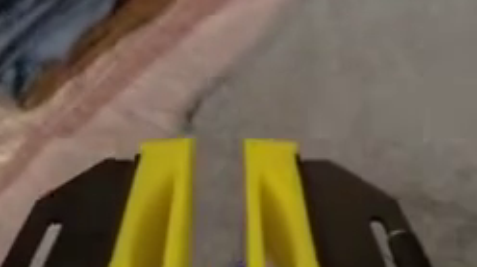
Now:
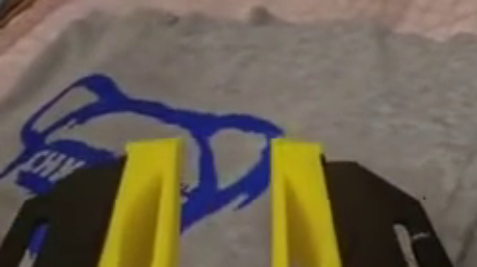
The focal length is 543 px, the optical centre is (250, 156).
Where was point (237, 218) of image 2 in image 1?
out of view
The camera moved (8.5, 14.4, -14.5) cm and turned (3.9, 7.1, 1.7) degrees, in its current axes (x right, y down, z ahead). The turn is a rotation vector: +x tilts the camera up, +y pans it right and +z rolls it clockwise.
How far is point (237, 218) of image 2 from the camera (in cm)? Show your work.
In image 1: out of view, so can't triangulate
Estimated depth ≈ 31.4 cm
